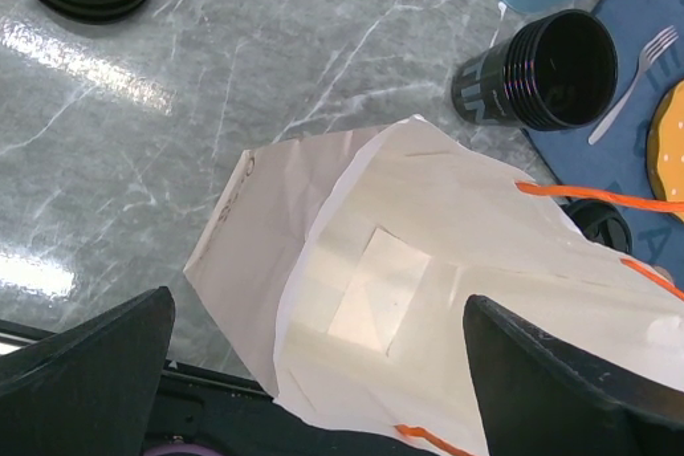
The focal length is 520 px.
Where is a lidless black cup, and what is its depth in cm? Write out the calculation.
Pixel: (514, 77)
Endpoints: (517, 33), (556, 130)
Size in pixels = √((556 − 517)² + (130 − 33)²) = 105 px
Actual size ≈ 8.1 cm
Distance = focal length × actual size ÷ size in pixels = 520 × 8.1 ÷ 105 = 40.1 cm
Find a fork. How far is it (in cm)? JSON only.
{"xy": [652, 51], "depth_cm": 58.8}
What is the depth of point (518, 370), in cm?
10.4
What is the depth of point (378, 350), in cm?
50.0
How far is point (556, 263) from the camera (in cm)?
29.5
